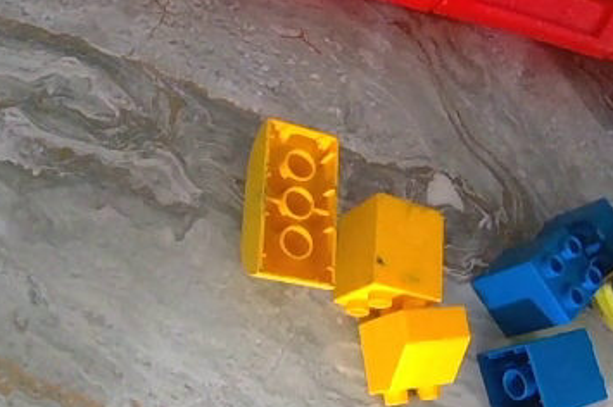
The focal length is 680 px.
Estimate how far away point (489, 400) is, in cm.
29.9
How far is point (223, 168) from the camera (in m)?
0.27
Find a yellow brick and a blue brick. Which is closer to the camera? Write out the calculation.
Yellow brick: pixel (289, 216), depth ≈ 25.6 cm
Blue brick: pixel (543, 281), depth ≈ 28.5 cm
Depths: 25.6 < 28.5
Answer: yellow brick
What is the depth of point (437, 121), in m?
0.34
